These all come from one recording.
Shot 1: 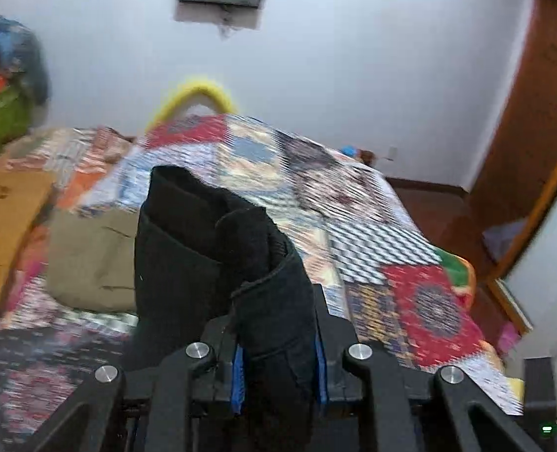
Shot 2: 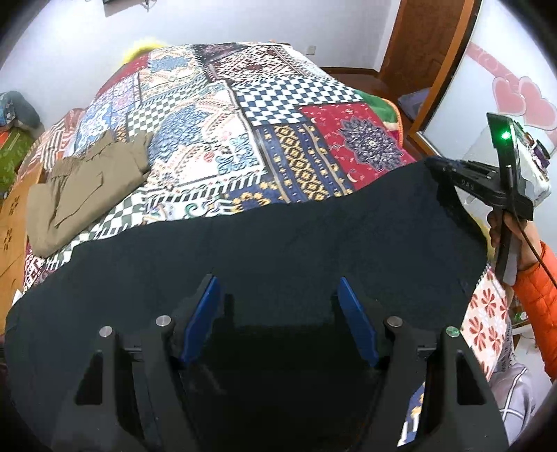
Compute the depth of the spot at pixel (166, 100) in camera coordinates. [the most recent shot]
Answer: It's 0.38 m away.
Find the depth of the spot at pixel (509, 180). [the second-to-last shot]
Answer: About 1.71 m from the camera.
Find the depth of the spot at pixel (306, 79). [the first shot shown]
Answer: Estimated at 1.51 m.
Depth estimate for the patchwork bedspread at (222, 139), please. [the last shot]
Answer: 0.26 m, roughly.
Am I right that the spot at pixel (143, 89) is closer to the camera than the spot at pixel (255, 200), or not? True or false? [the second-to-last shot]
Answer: False.
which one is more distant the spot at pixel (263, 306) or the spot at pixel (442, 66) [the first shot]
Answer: My answer is the spot at pixel (442, 66).
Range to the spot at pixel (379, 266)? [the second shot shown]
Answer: Its depth is about 0.17 m.
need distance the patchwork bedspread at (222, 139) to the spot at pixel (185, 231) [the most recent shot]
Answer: Just about 0.15 m.
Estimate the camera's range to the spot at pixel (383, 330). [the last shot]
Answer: The spot at pixel (383, 330) sits about 0.07 m away.
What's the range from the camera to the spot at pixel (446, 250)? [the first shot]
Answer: 1.57 m or so.
